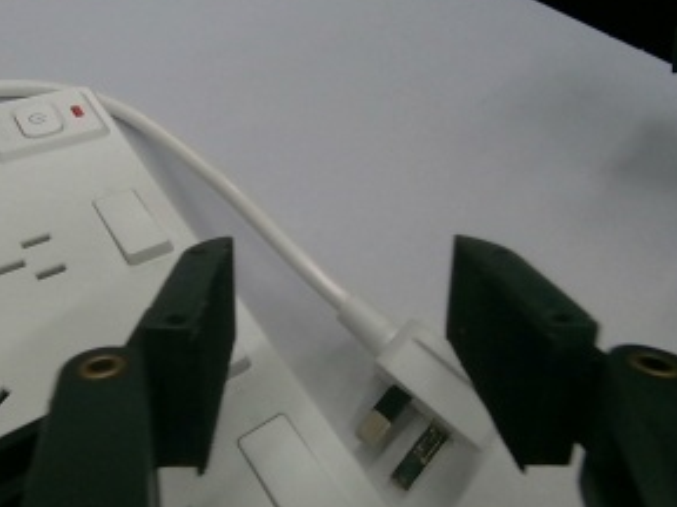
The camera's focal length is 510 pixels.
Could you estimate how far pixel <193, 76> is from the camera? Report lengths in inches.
around 9.9 in
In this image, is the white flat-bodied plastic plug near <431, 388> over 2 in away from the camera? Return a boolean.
true
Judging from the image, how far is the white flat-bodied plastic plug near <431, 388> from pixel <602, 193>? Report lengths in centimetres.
around 18.2 cm
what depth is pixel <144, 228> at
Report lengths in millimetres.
around 150 mm
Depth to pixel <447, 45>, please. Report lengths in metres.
around 0.336 m
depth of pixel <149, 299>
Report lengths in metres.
around 0.137 m
